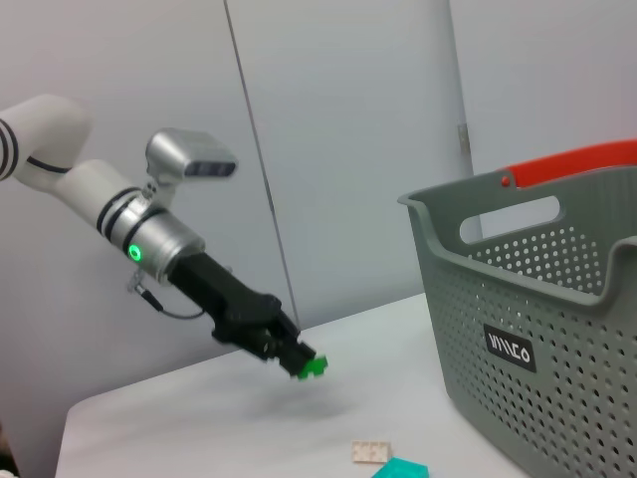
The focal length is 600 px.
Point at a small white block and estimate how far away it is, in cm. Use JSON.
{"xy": [365, 452], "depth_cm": 52.3}
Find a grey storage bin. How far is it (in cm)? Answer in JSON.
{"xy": [533, 304], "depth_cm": 36.5}
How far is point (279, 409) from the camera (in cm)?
63.4
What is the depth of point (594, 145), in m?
0.594
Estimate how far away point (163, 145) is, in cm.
54.4
